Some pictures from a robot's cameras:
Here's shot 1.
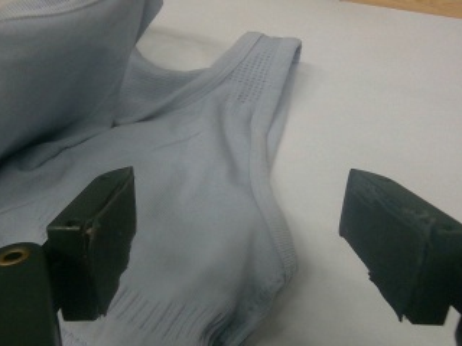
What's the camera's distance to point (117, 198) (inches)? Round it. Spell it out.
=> three inches
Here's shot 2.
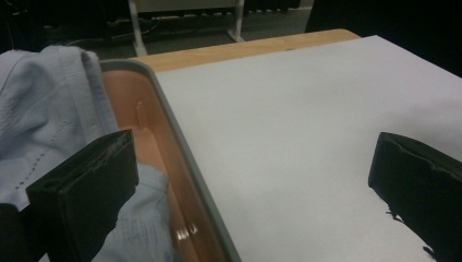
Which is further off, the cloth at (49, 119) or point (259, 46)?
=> point (259, 46)
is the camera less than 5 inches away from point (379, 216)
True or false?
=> false
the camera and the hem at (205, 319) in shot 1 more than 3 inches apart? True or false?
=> true
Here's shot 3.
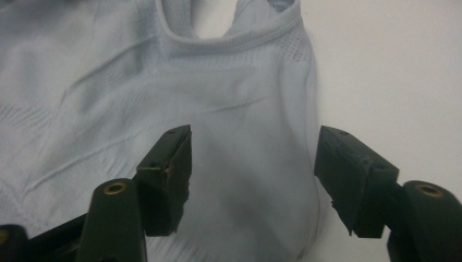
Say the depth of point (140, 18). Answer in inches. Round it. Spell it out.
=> eight inches
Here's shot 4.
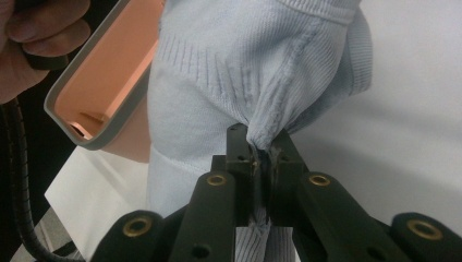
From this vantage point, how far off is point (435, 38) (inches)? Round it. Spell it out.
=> eight inches
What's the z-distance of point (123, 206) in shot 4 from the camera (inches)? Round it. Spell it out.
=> twelve inches
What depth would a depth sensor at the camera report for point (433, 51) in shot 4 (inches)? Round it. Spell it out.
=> eight inches
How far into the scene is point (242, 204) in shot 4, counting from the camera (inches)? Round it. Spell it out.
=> three inches
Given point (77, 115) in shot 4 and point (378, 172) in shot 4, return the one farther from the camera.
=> point (77, 115) in shot 4
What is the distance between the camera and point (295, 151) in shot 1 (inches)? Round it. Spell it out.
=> nine inches
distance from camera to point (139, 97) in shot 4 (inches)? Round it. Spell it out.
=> ten inches
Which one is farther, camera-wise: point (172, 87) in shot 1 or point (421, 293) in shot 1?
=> point (172, 87) in shot 1
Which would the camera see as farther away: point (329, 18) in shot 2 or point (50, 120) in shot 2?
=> point (329, 18) in shot 2
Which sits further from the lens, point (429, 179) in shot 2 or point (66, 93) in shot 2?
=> point (66, 93) in shot 2
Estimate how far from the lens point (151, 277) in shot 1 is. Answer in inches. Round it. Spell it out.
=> six inches
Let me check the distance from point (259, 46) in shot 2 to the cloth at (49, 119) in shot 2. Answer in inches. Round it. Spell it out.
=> eighteen inches
